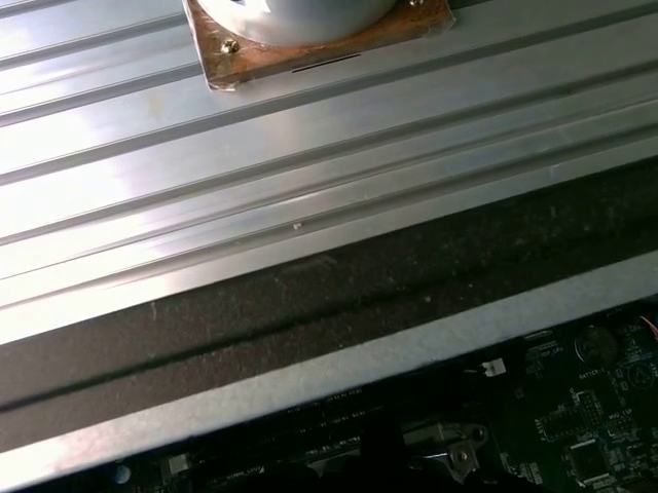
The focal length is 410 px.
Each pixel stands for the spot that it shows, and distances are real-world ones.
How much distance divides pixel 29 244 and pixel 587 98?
0.346 metres

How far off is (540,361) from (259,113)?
206 millimetres

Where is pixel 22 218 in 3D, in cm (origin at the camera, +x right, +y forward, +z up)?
(-18.0, 23.7, 1.9)

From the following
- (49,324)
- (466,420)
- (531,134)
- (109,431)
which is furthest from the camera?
(531,134)

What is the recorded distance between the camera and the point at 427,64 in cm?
25.5

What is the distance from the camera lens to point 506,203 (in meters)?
0.056

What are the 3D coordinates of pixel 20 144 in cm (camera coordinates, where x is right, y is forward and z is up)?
(-18.8, 24.6, 6.5)

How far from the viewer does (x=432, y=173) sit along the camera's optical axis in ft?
0.793

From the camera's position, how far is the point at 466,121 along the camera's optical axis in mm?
249

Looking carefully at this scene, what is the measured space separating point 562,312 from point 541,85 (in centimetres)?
24.7

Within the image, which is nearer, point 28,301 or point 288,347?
point 288,347

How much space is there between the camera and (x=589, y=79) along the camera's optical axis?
252 mm

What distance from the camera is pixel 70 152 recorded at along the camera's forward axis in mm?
245

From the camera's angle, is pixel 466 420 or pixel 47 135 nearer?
pixel 466 420

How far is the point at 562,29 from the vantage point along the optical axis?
25.9cm

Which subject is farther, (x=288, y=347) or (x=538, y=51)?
(x=538, y=51)

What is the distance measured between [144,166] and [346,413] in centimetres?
18.1

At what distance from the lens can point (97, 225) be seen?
0.777 ft

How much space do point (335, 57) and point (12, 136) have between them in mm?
204

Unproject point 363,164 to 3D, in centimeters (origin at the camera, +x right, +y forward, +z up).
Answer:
(2.0, 24.4, 5.1)

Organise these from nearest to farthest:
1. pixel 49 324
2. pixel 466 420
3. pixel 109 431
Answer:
1. pixel 109 431
2. pixel 466 420
3. pixel 49 324

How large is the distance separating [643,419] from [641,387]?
14 mm

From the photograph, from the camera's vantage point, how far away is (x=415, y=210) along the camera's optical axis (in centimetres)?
23.8
